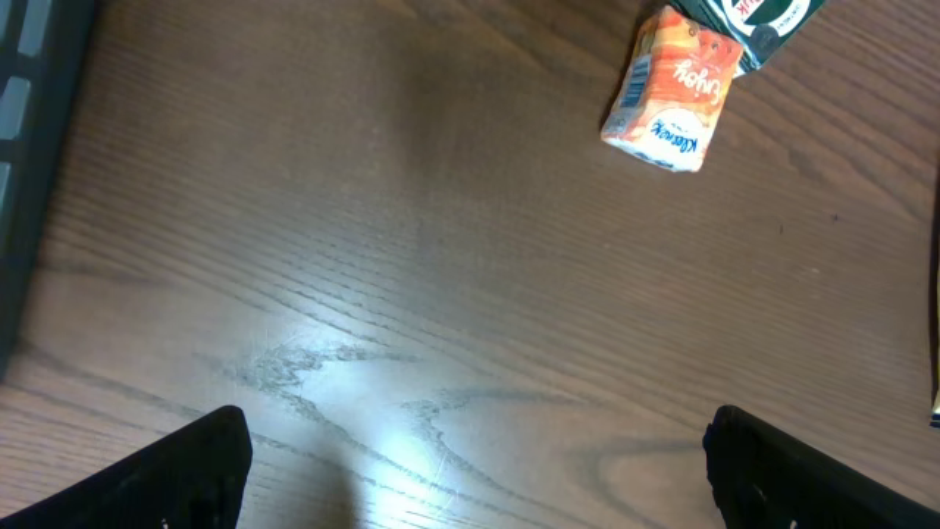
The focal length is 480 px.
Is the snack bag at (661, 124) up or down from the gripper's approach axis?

up

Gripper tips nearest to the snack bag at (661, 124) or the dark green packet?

the snack bag

